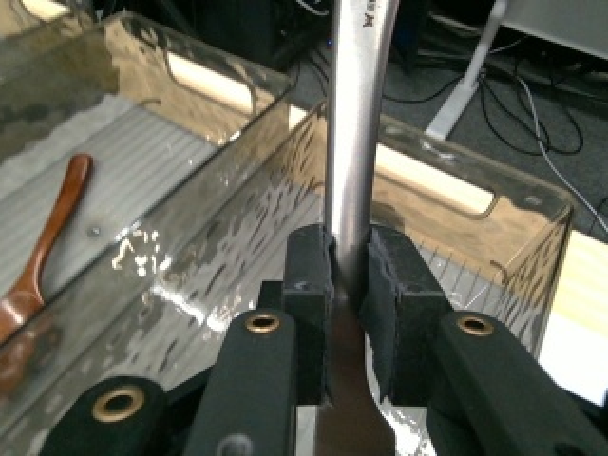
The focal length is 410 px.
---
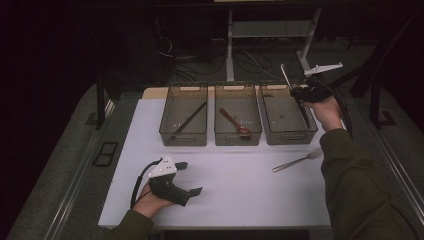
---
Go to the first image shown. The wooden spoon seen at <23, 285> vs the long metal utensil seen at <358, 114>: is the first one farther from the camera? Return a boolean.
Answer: True
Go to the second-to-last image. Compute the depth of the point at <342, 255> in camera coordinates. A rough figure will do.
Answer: 95 mm
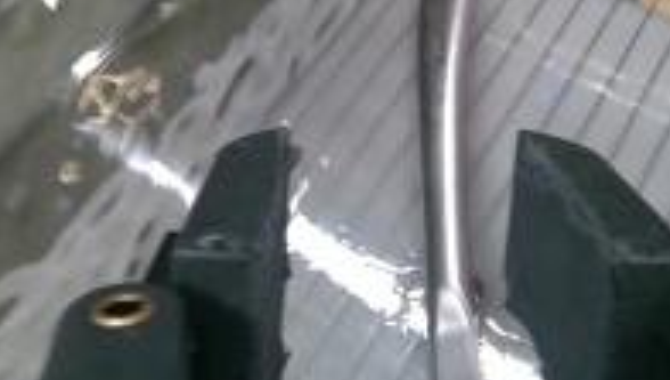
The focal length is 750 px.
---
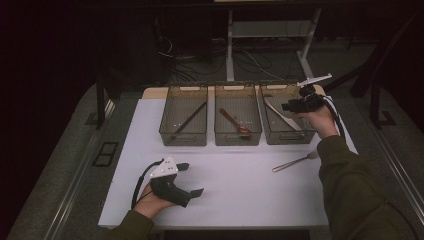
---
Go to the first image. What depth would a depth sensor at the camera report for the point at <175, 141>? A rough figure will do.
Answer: 331 mm
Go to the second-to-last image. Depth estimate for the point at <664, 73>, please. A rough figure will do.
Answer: 218 mm
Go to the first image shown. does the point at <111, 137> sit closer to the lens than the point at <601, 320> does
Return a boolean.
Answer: False
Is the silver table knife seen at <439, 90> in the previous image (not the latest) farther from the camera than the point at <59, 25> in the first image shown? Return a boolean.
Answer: False
